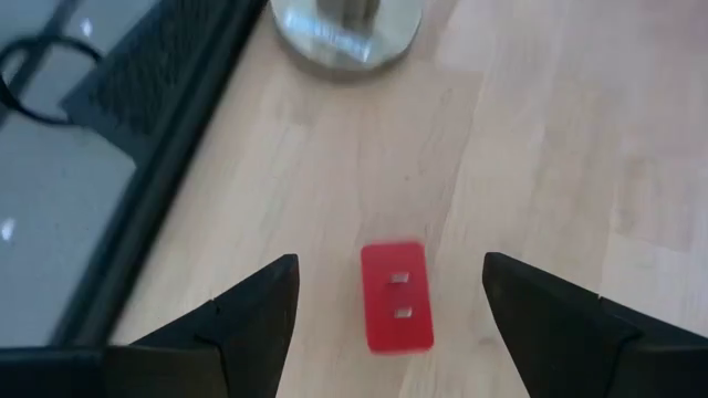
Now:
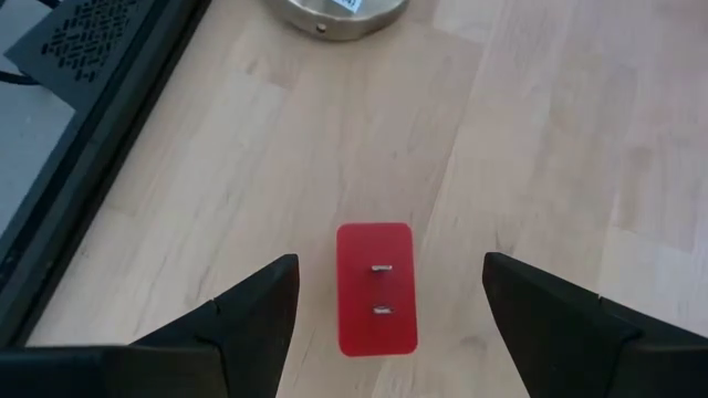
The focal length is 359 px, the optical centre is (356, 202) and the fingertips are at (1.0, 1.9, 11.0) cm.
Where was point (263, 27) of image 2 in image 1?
[287, 73]
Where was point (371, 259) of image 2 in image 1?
[390, 272]
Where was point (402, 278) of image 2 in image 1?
[417, 287]
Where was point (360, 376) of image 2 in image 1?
[388, 374]
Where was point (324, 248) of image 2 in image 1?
[350, 263]
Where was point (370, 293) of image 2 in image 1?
[390, 300]
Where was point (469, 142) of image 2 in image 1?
[474, 162]
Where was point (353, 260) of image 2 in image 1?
[375, 273]
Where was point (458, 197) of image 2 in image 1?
[467, 212]
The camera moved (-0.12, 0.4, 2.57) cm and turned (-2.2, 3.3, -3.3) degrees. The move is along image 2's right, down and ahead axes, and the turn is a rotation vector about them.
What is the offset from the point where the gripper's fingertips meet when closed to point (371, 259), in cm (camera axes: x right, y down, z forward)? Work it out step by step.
In image 1: (390, 272)
Lens distortion: small
Without the rotation = (390, 272) rotated by (2.2, -3.3, 3.3) degrees = (365, 259)
Parallax in x = 365 - 371 = -6 px, too small to triangulate
Depth by eye: about 12.4 cm
Right of the camera = (x - centre x) * depth / focal length = (371 - 356) * 12.4 / 359 = 0.5 cm
Down from the camera = (y - centre y) * depth / focal length = (259 - 202) * 12.4 / 359 = 2.0 cm
From the fingertips = (right, down, depth) - fingertips = (0.5, 2.0, 12.4) - (1.0, 1.9, 11.0) = (-0.5, 0.1, 1.4) cm
Between the fingers? maybe
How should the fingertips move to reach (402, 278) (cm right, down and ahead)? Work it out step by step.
In image 1: (417, 287)
Lens distortion: small
Without the rotation = (417, 287) rotated by (2.2, -3.3, 3.3) degrees = (391, 275)
Parallax in x = 391 - 402 = -11 px
Pixels from centre = 391 - 356 = 35 px
Depth = (focal length * move right - pixels from centre * move ahead) / parallax = (359 * (-0.12) - 35 * 2.57) / (-11) = (-43.08 - 89.95) / (-11) = -133.03 / (-11) = 12.1 cm
Right of the camera = (x - centre x) * depth / focal length = (402 - 356) * 12.1 / 359 = 1.6 cm
Down from the camera = (y - centre y) * depth / focal length = (278 - 202) * 12.1 / 359 = 2.6 cm
From the fingertips = (right, down, depth) - fingertips = (1.6, 2.6, 12.1) - (1.0, 1.9, 11.0) = (0.6, 0.7, 1.1) cm
Between the fingers? maybe
